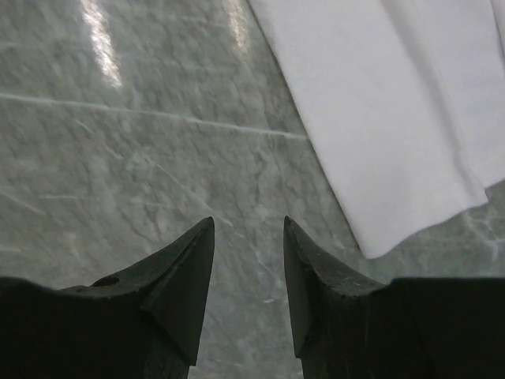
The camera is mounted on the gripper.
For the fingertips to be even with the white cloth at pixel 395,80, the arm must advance 6.0 in.
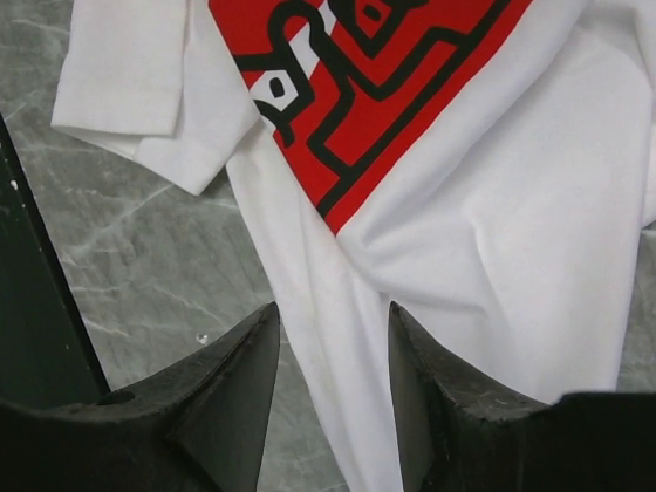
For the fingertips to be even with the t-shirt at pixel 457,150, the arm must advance 4.2 in.
